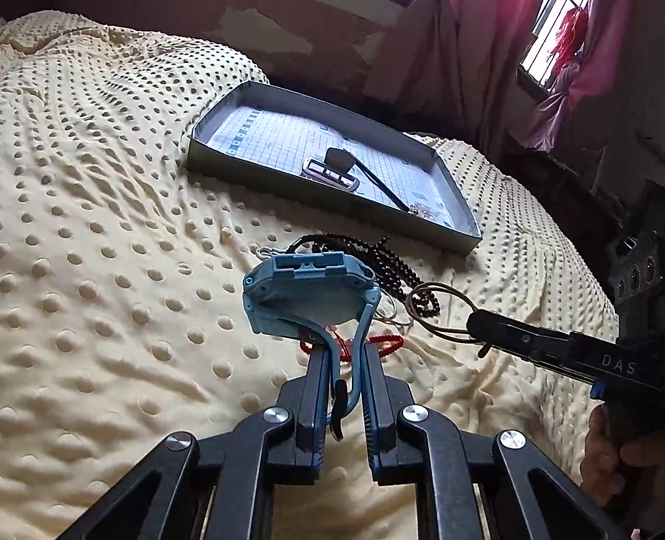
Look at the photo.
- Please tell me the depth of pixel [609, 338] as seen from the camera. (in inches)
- 12.8 inches.
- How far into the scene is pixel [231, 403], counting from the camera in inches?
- 5.1 inches.
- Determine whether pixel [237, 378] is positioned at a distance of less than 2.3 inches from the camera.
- No.
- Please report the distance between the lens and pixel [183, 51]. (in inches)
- 16.9 inches.
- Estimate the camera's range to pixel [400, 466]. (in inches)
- 2.5 inches.
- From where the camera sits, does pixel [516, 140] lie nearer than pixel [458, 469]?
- No.
